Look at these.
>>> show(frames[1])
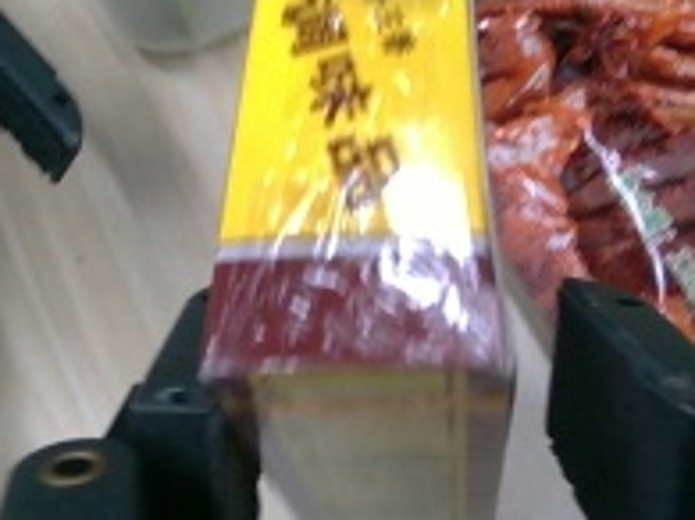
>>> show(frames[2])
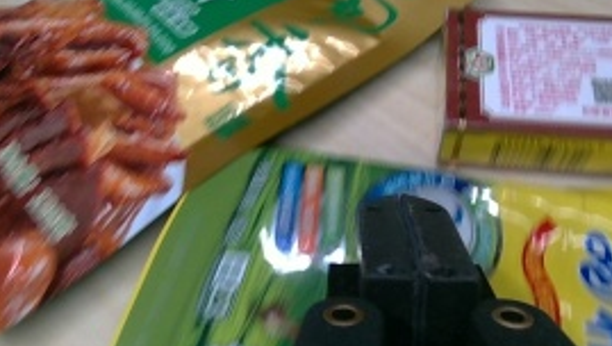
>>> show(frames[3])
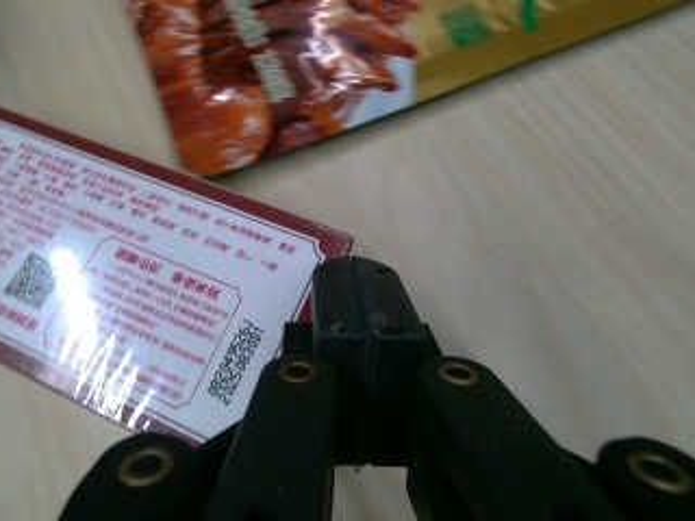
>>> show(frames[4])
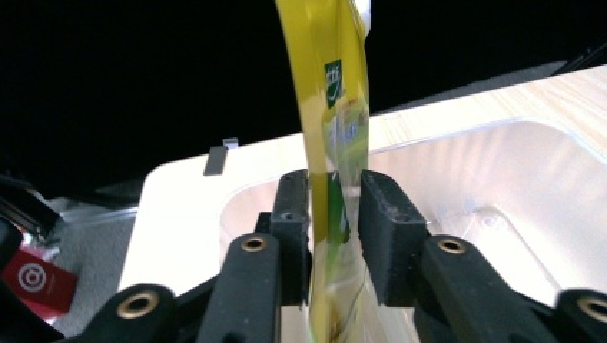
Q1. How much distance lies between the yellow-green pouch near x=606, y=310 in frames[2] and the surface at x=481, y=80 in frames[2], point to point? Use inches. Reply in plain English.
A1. Looks like 3.2 inches.

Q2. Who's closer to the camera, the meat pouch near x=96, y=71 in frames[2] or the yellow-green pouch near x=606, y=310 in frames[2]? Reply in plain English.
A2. Pretty sure it's the yellow-green pouch.

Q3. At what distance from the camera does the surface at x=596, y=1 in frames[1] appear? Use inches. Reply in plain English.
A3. Estimated at 9.4 inches.

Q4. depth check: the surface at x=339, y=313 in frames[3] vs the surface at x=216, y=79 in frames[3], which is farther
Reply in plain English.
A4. I think the surface at x=216, y=79 in frames[3].

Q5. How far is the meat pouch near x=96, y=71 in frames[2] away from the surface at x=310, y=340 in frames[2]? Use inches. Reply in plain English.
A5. My estimate is 6.6 inches.

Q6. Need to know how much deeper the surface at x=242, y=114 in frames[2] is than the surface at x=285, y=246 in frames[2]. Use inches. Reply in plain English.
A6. It's 1.1 inches farther away.

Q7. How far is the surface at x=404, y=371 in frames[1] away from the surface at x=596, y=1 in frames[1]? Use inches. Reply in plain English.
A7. The distance is about 7.7 inches.

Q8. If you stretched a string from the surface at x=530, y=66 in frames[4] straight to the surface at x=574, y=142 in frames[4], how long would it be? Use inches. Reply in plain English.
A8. roughly 39.4 inches

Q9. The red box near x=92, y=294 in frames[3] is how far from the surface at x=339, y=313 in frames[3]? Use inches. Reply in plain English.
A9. 3.2 inches

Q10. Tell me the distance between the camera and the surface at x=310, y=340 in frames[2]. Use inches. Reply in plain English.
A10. Estimated at 2.6 inches.

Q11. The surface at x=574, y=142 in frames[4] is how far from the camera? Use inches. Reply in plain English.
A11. 7.7 inches, roughly.

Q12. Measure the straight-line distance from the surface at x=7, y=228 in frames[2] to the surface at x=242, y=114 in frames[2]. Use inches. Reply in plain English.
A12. roughly 3.3 inches

